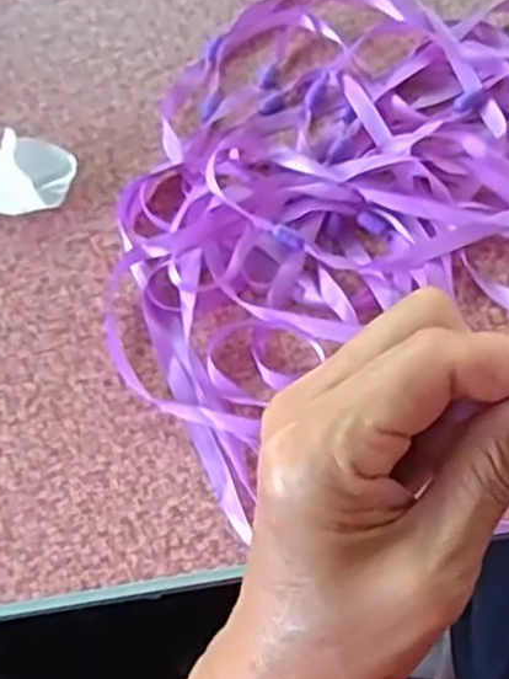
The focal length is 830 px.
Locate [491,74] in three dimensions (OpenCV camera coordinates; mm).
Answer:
(132, -147, 459)

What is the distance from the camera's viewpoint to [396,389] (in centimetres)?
19.9

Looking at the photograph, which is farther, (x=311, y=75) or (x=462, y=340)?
(x=311, y=75)

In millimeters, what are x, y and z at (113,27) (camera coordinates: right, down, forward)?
(-81, -182, 508)

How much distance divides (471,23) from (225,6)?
0.145m

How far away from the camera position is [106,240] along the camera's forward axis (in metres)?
0.451

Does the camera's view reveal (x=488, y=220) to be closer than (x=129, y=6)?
Yes

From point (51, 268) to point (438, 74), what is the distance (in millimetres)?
238

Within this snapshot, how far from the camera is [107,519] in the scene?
0.387 m

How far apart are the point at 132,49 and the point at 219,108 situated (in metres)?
0.077

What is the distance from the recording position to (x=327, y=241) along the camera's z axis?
432 mm

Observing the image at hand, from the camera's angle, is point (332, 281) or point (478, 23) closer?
point (332, 281)

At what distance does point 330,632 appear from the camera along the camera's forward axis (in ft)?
0.680

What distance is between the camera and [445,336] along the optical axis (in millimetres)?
202

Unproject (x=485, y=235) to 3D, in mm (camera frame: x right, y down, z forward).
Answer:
(117, -52, 414)

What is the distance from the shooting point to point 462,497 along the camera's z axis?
0.205 metres

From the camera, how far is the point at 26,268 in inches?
17.66

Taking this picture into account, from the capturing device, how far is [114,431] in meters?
0.406

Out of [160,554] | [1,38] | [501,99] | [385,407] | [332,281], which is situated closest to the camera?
[385,407]

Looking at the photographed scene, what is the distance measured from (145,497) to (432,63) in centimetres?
28.4

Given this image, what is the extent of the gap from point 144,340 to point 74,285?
0.162 feet

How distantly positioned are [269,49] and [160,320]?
0.590ft

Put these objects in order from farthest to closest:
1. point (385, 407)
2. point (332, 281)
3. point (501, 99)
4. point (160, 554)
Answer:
point (501, 99), point (332, 281), point (160, 554), point (385, 407)
